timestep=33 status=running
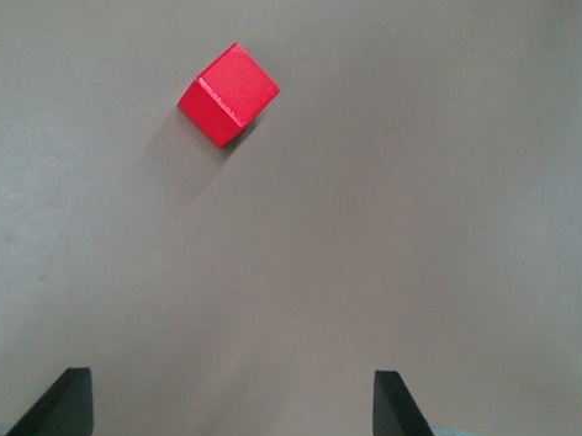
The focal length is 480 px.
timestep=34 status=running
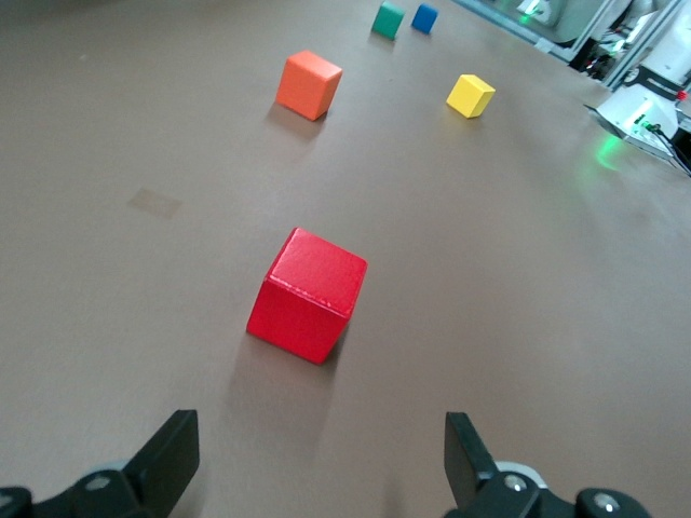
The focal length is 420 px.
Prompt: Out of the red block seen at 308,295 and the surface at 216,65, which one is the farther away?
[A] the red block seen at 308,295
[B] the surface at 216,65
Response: B

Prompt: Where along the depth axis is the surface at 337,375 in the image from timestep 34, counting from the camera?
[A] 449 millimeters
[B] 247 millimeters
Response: B

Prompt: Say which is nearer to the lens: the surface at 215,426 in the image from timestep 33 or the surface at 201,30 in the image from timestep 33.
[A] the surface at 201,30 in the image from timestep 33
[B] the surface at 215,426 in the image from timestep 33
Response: B

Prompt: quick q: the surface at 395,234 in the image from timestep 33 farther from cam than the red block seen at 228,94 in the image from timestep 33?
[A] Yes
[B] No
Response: A

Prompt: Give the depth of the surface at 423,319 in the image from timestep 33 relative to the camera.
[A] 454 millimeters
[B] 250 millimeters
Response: A

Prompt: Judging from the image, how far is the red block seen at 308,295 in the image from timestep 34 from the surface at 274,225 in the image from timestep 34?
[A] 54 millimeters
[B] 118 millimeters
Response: B

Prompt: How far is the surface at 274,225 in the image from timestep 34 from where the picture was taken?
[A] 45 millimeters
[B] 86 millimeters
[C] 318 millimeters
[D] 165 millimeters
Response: C

